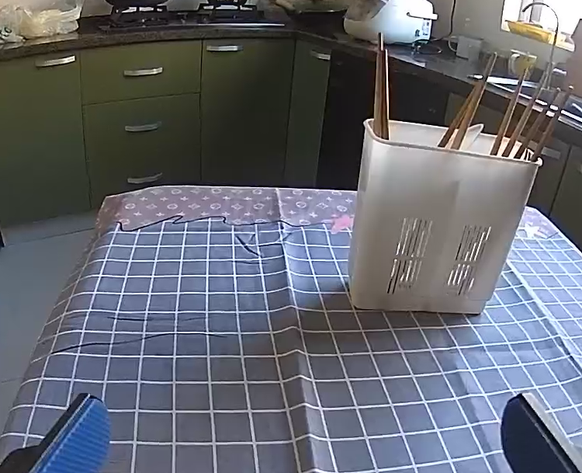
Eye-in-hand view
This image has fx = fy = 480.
**Question:** So how far away from us is the point at <204, 156> in this picture?
**Answer:** 1.97 m

**Question:** So how far away from us is the point at <430, 241> in this picture?
**Answer:** 0.38 m

**Question:** So how far away from us is the point at <351, 99> in this picture?
**Answer:** 1.62 m

